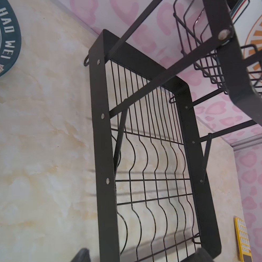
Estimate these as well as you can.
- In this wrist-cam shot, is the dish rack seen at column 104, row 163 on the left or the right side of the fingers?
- left
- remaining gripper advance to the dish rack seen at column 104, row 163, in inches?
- 6.8 in
